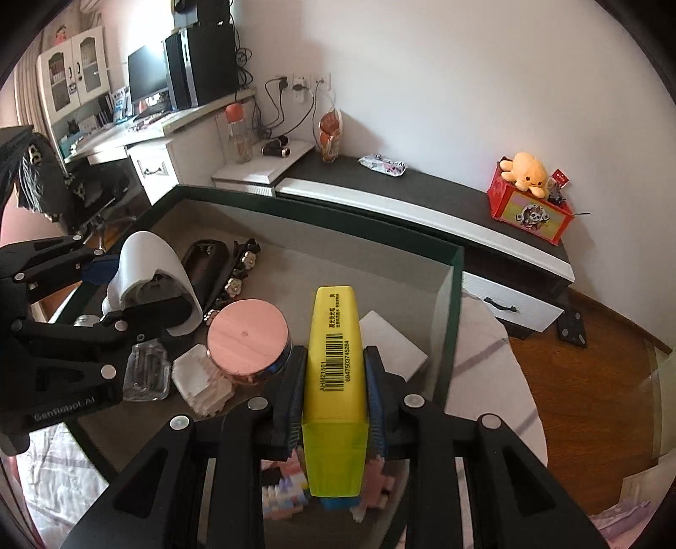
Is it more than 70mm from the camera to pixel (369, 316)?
Yes
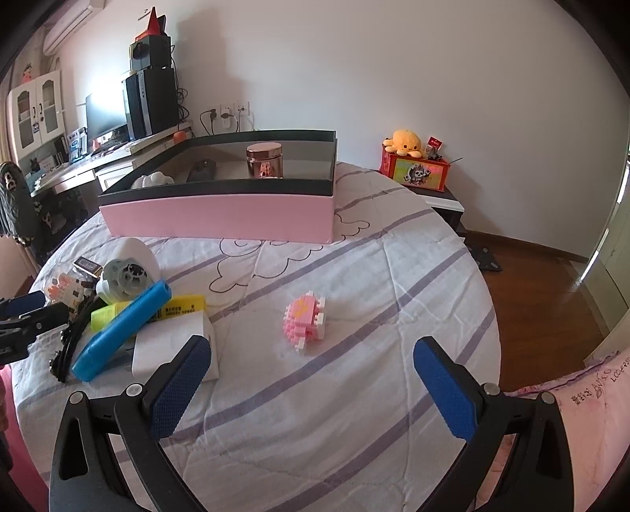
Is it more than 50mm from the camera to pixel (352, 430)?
Yes
